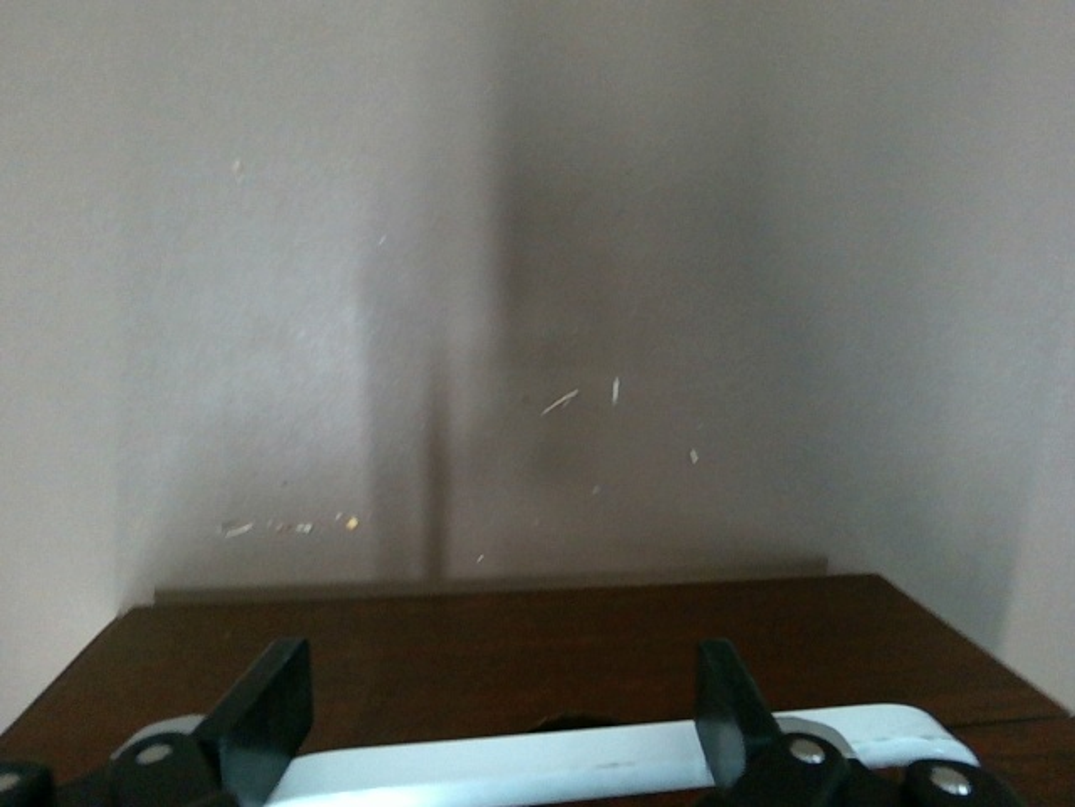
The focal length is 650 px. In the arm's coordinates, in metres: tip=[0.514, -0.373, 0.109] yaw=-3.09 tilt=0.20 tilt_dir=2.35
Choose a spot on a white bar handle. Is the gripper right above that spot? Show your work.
White bar handle: pixel (555, 765)
Spot straight below the gripper: (501, 657)
Offset right in the image ≈ 0.009 m
Offset up in the image ≈ -0.003 m
Image right, in the arm's axes = (cos(yaw), sin(yaw)) = (cos(-3.09), sin(-3.09)) = (-0.999, -0.052)
Image up, in the arm's axes = (-sin(yaw), cos(yaw)) = (0.052, -0.999)
Move = offset right × image right + offset up × image up = 0.009 × (-0.999, -0.052) + (-0.003) × (0.052, -0.999) = (-0.009, 0.003) m
Target = tip + move = (0.514, -0.373) + (-0.009, 0.003) = (0.505, -0.370) m
Distance to move = √((-0.009)² + 0.003²) = 0.009 m
Lined up (within 0.02 m)? 0.009 < 0.02, so yes
